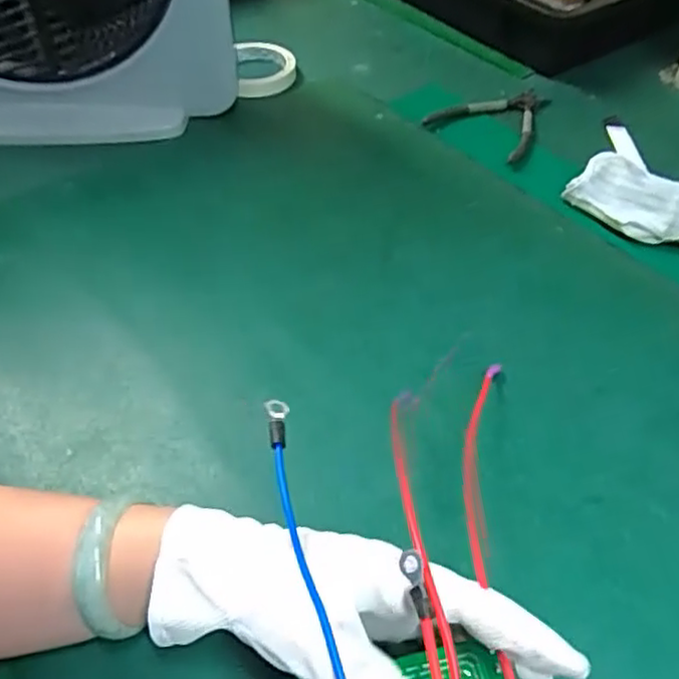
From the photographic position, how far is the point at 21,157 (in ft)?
2.10

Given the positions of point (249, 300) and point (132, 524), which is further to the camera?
point (249, 300)

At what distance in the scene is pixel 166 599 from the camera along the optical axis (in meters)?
0.30

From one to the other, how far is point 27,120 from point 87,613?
0.51 metres

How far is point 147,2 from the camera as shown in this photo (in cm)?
59.9

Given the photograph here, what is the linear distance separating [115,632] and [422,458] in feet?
0.67

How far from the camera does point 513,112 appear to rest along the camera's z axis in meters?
0.70

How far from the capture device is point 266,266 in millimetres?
539

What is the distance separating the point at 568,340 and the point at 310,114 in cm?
37.6

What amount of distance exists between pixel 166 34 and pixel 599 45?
1.615 feet

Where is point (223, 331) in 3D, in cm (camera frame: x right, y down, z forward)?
(-8.8, -0.6, 50.5)

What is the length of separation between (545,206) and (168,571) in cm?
45.3

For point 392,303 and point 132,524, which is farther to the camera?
point 392,303

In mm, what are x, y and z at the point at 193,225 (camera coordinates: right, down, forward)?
(-125, -98, 572)

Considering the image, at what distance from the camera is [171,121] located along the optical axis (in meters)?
0.66

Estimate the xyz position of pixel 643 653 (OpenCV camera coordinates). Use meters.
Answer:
(0.161, 0.166, 0.349)

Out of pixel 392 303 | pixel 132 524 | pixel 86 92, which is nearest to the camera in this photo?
pixel 132 524

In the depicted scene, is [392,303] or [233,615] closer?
[233,615]

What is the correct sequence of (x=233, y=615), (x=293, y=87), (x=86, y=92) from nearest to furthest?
(x=233, y=615) → (x=86, y=92) → (x=293, y=87)

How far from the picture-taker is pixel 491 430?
17.12 inches

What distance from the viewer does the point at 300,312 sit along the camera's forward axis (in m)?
0.51

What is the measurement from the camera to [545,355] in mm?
476

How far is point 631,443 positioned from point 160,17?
0.54 m
